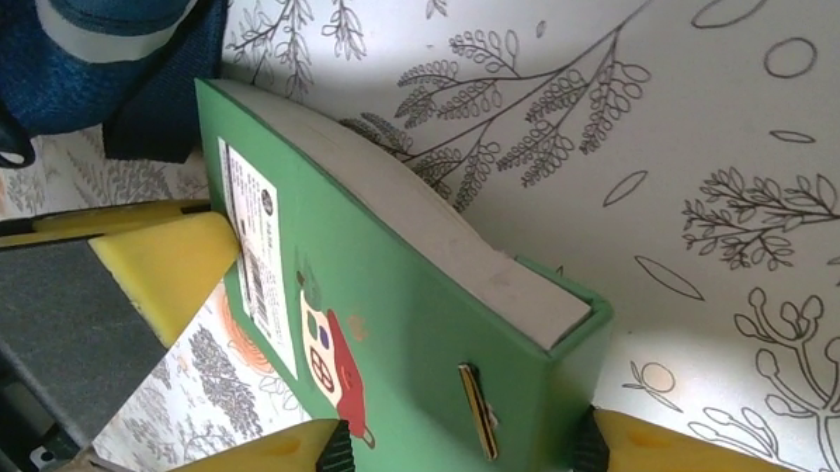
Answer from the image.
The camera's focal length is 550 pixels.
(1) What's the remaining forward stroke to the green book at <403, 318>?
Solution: 13 millimeters
